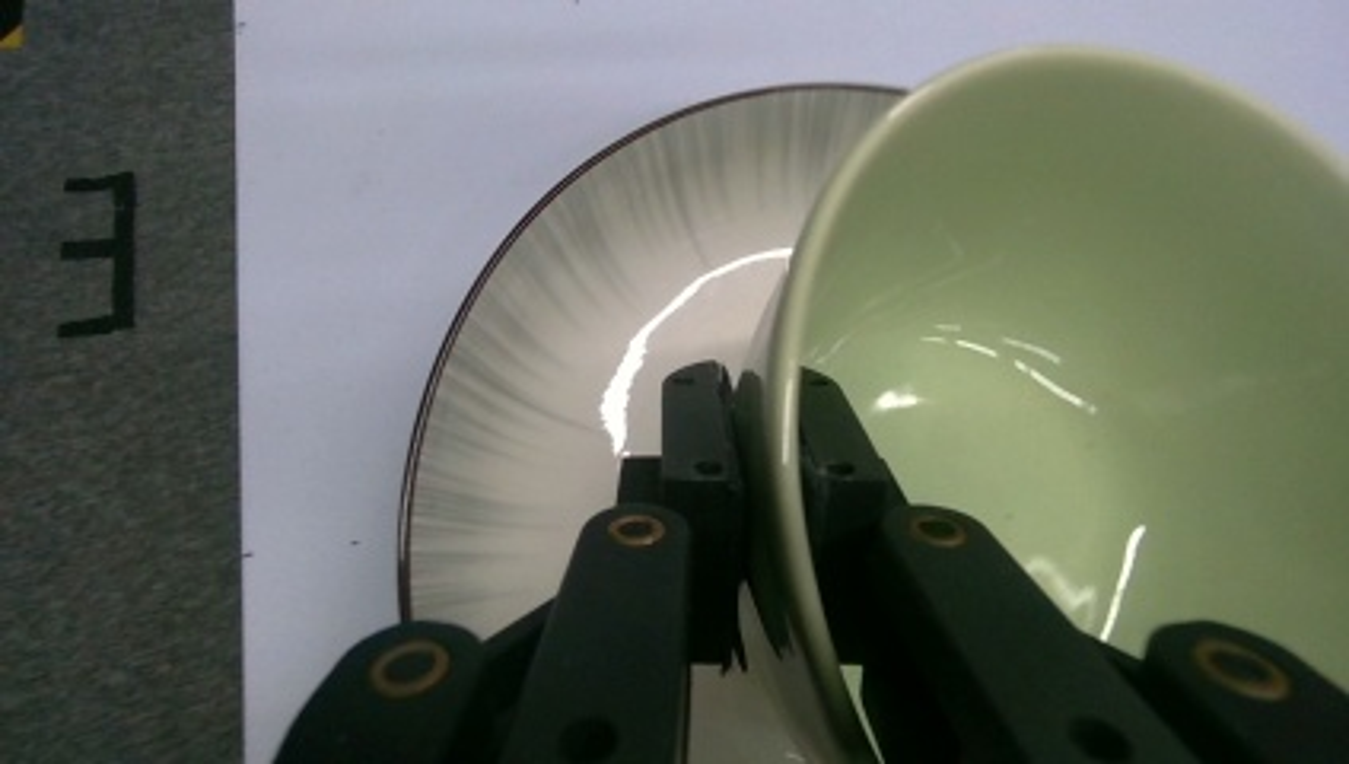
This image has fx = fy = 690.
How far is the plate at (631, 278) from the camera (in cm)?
13.5
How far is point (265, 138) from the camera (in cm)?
15.7
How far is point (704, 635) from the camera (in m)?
0.076
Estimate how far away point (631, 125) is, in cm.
17.4
